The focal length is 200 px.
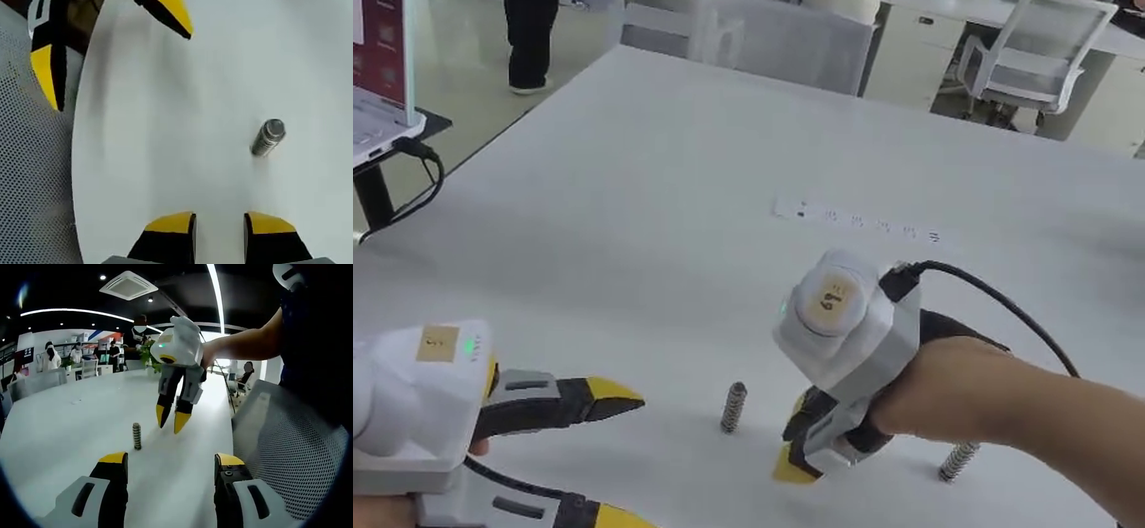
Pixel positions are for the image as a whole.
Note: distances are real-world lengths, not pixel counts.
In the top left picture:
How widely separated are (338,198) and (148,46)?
0.841 feet

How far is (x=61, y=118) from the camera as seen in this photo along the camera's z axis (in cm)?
22.2

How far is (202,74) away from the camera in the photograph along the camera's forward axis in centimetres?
19.3

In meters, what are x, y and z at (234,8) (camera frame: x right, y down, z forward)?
(0.069, -0.164, 0.220)

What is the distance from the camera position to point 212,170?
161 millimetres

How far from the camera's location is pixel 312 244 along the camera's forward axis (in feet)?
0.392

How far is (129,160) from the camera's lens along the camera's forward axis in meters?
0.180

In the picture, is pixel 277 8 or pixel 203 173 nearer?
pixel 203 173

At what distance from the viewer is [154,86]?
20.0 cm

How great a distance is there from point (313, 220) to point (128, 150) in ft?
0.577

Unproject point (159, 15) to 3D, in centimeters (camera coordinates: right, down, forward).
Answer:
(-1.6, -8.4, 12.8)

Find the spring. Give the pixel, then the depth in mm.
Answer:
[267, 137], 106 mm

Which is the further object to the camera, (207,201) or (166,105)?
(166,105)

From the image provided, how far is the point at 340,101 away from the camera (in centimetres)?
15.2

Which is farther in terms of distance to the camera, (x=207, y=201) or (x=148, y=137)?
(x=148, y=137)

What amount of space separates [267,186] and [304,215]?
0.042 meters

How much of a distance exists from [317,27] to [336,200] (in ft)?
0.704

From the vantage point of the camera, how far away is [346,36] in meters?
0.174
